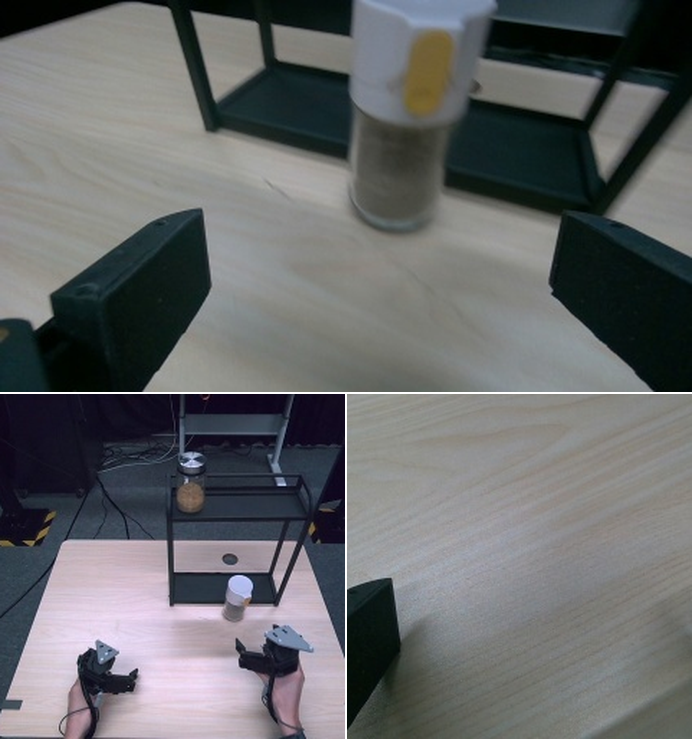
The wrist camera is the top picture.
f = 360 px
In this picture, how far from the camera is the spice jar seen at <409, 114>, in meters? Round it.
0.15 m
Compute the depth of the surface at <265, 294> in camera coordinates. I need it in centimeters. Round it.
17 cm
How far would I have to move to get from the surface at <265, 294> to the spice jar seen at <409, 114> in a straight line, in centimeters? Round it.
11 cm
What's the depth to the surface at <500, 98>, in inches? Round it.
12 in
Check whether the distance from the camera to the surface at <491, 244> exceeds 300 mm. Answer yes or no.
no
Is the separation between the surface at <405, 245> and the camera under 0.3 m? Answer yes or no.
yes
